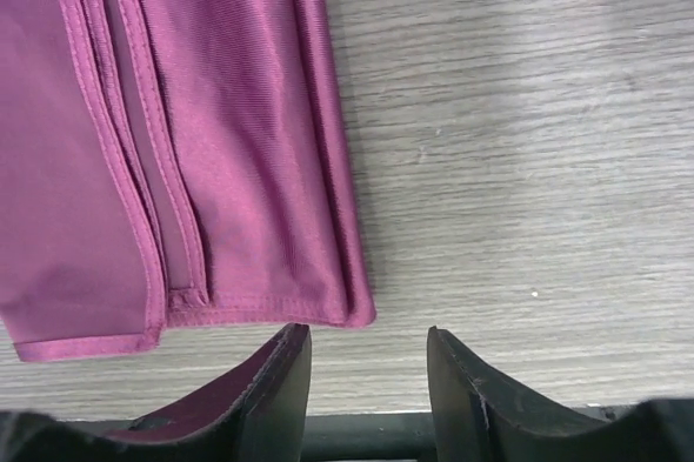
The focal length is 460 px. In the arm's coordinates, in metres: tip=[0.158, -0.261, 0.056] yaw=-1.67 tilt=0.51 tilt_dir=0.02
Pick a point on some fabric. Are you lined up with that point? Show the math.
Fabric: at (177, 182)
Going straight down, the gripper lands at: (375, 291)
Error right in the image ≈ -0.076 m
Error up in the image ≈ 0.044 m
Image right, in the arm's axes = (cos(yaw), sin(yaw)) = (cos(-1.67), sin(-1.67)) = (-0.099, -0.995)
Image up, in the arm's axes = (-sin(yaw), cos(yaw)) = (0.995, -0.099)
Move = error right × image right + error up × image up = -0.076 × (-0.099, -0.995) + 0.044 × (0.995, -0.099) = (0.051, 0.071) m
New position = tip + move = (0.158, -0.261) + (0.051, 0.071) = (0.209, -0.190) m
Length of the move = √(0.051² + 0.071²) = 0.087 m
Lined up (within 0.02 m)? 0.087 ≥ 0.02, so no
